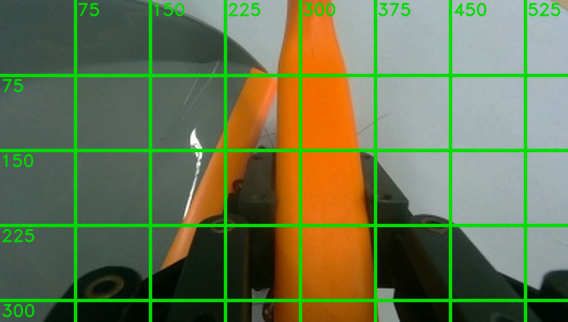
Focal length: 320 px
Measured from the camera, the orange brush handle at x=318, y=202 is 8.0 cm away.
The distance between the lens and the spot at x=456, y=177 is 16.2 cm.
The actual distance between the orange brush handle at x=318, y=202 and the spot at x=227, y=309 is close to 3.7 cm.
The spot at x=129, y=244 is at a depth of 13.5 cm.
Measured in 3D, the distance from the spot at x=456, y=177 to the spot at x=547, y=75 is 10.7 cm.
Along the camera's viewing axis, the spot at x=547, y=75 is 20.0 cm out.
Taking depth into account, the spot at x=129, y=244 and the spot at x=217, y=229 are 8.4 cm apart.
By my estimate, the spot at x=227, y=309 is 4.9 cm from the camera.
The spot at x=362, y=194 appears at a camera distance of 8.2 cm.
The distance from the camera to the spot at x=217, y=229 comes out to 7.2 cm.
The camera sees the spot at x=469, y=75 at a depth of 19.5 cm.
